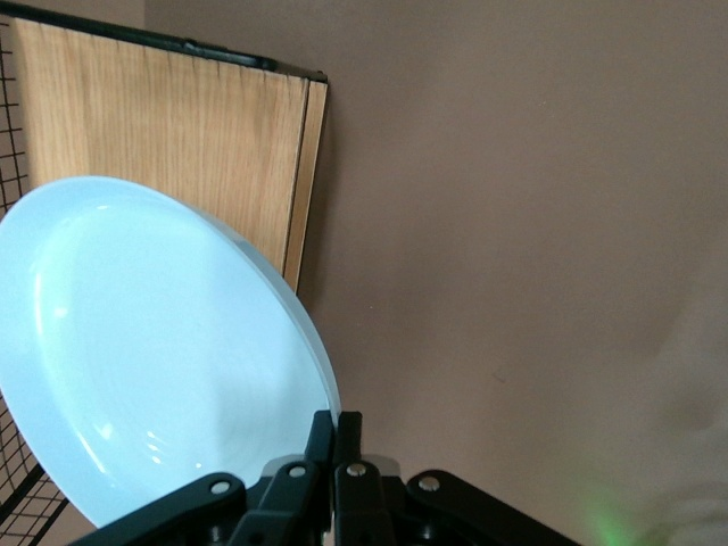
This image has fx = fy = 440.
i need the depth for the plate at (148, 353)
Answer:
about 18.5 centimetres
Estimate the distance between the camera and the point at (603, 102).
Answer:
about 38.8 centimetres
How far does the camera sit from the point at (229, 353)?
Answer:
about 17.3 centimetres
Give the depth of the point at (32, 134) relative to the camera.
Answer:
about 23.7 centimetres
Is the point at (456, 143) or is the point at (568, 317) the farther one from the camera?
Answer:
the point at (568, 317)
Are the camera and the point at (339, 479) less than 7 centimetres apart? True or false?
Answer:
false
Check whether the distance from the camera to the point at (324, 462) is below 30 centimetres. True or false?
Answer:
true
